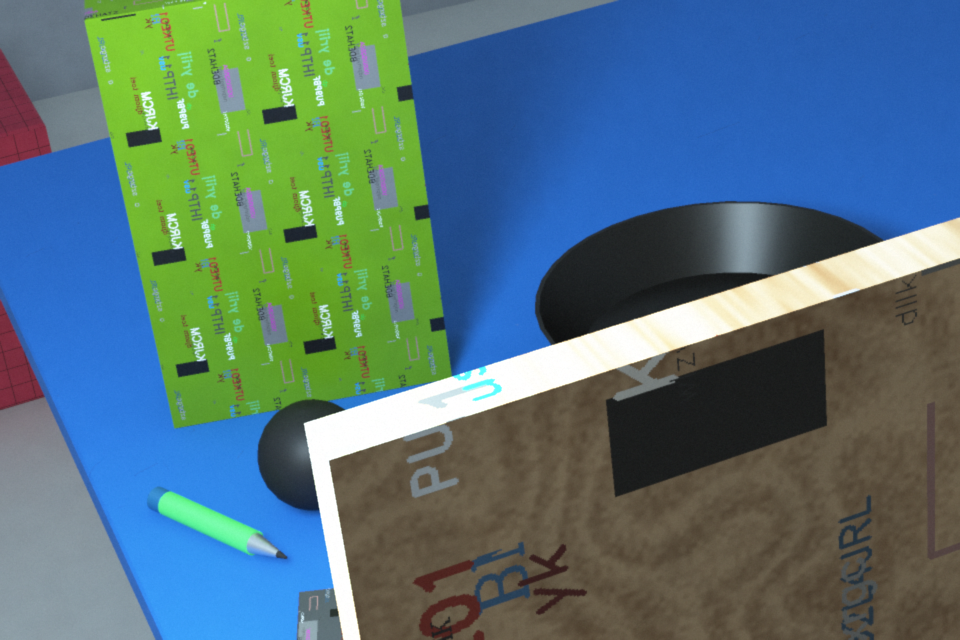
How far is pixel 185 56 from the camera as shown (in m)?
1.275

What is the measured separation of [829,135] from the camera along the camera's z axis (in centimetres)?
165.5

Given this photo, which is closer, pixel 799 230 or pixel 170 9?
pixel 170 9

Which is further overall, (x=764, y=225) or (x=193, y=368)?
(x=764, y=225)

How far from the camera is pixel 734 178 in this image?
1.612 m

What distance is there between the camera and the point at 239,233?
1.339 m

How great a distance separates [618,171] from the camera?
5.387 ft

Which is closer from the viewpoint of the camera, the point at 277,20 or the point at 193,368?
the point at 277,20

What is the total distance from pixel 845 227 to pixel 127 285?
1.700ft

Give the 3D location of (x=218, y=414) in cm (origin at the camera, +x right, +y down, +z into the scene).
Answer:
(-16.9, 6.1, 140.1)

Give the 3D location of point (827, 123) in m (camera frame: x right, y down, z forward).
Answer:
(0.269, -0.152, 1.672)

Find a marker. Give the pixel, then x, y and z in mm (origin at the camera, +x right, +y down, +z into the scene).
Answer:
[211,523], at (-160, 121, 1285)

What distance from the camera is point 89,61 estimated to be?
3.913m

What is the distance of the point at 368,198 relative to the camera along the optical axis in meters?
1.341

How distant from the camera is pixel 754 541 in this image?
0.641 m

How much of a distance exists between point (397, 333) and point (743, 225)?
26.2cm

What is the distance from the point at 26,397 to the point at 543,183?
1.559 metres

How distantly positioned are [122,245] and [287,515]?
0.396 metres
